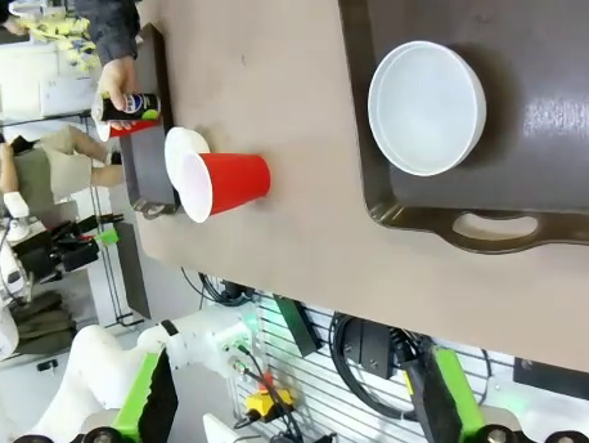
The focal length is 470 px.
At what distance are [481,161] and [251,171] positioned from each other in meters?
0.33

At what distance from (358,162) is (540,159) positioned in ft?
0.71

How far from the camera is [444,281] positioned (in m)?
0.46

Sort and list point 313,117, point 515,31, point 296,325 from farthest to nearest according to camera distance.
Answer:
point 296,325, point 313,117, point 515,31

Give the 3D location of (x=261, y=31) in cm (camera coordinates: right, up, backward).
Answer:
(-4.5, 26.1, -60.6)

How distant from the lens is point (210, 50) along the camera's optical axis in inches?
28.35

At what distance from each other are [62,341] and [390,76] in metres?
4.19

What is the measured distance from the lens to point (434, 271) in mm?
468

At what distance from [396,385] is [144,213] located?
2.083 ft

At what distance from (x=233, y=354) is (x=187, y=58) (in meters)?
0.66

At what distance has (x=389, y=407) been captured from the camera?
76.2 cm

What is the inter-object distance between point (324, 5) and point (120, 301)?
13.754 ft

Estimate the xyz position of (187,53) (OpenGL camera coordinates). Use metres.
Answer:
(-0.191, 0.300, -0.784)

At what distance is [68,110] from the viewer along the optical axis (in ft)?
12.20

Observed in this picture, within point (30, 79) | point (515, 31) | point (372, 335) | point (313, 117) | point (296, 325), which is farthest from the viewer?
point (30, 79)

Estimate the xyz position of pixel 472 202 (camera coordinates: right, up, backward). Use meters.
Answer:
(0.165, 0.018, -0.413)

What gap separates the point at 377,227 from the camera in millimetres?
521

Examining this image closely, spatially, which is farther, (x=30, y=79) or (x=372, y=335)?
(x=30, y=79)

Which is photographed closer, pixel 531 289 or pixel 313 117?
pixel 531 289

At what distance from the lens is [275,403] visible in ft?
3.26

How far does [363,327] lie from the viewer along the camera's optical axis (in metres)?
0.76

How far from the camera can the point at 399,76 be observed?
1.341ft

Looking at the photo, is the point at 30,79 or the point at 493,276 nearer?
the point at 493,276
